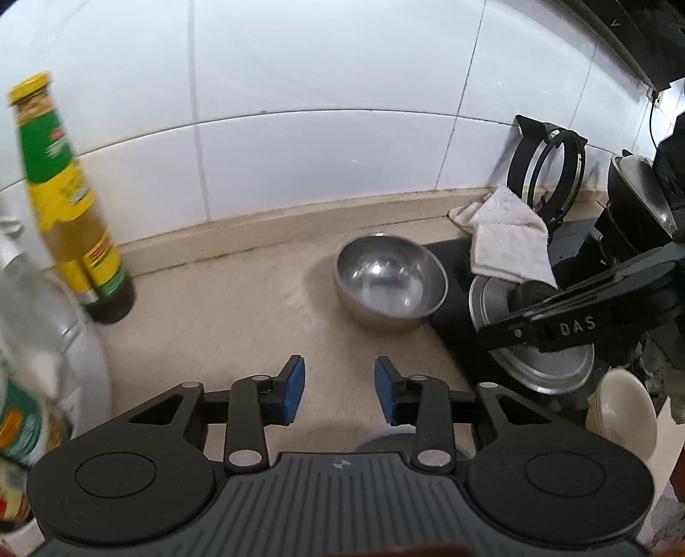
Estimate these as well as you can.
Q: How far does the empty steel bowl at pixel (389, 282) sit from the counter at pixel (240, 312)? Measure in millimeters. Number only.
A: 163
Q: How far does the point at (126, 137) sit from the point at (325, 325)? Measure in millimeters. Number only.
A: 287
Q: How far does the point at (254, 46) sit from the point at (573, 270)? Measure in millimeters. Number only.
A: 571
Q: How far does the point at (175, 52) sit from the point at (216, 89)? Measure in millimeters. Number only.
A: 60
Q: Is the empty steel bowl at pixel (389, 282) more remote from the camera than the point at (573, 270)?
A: No.
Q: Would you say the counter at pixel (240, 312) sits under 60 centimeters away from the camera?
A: Yes.
